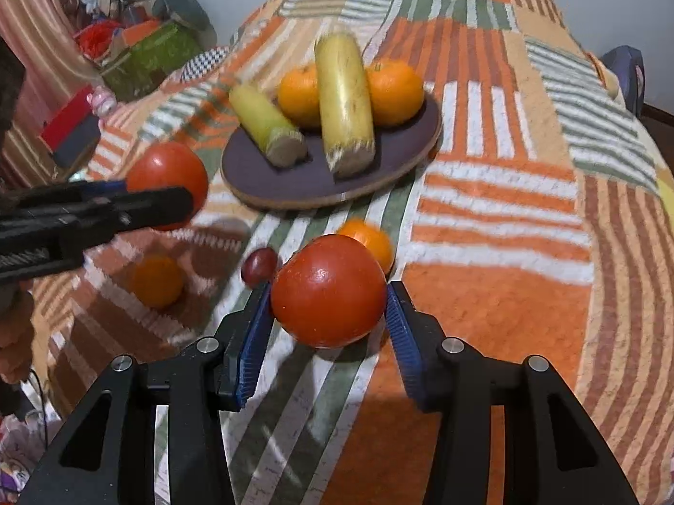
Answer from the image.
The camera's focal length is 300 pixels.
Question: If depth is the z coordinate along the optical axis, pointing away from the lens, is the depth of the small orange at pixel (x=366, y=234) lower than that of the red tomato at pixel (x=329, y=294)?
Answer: No

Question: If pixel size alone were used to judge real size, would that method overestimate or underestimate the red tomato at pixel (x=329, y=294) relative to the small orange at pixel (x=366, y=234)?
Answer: Overestimate

